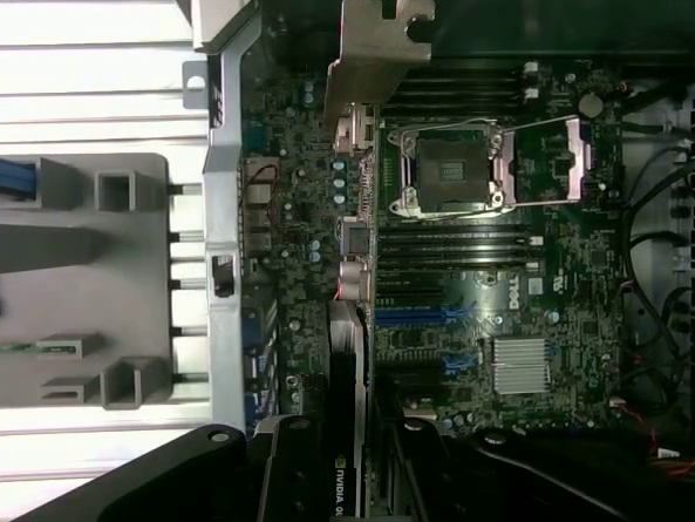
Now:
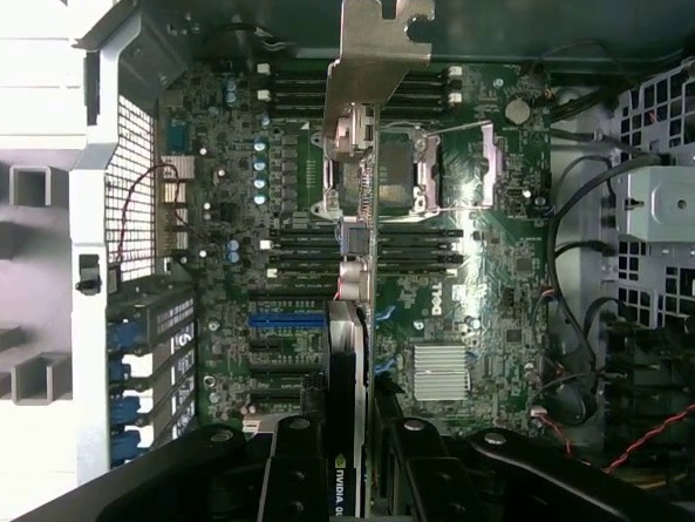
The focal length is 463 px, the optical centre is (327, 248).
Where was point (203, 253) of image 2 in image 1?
[285, 254]
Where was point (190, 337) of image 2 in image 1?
[275, 337]
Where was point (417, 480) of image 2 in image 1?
on the gripper
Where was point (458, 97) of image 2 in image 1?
[535, 93]
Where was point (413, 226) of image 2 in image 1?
[489, 222]
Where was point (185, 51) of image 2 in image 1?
[276, 52]
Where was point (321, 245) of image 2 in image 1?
[400, 243]
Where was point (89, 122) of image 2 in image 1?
[211, 125]
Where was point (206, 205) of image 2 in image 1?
[287, 206]
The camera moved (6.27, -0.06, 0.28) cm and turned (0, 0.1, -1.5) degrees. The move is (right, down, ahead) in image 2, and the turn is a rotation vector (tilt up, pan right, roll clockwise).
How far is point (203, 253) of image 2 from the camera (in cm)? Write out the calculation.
Same point in image 1: (285, 254)
Lens distortion: small
With the camera's turn undone = (285, 254) rotated by (0, -0.1, 1.5) degrees = (284, 253)
Shift in x = 284 − 203 = 81 px
Pixels from centre = 284 − 327 = -43 px
Depth = (focal length × move right − pixels from centre × move ahead) ÷ shift = (463 × 6.27 − (-43) × 0.28) ÷ 81 = (2903.01 − (-12.04)) ÷ 81 = 2915.05 ÷ 81 = 36.0 cm
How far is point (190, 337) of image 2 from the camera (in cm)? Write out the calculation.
Same point in image 1: (275, 337)
Lens distortion: small
With the camera's turn undone = (275, 337) rotated by (0, -0.1, 1.5) degrees = (272, 336)
Shift in x = 272 − 190 = 82 px
Pixels from centre = 272 − 327 = -55 px
Depth = (focal length × move right − pixels from centre × move ahead) ÷ shift = (463 × 6.27 − (-55) × 0.28) ÷ 82 = (2903.01 − (-15.4)) ÷ 82 = 2918.41 ÷ 82 = 35.6 cm
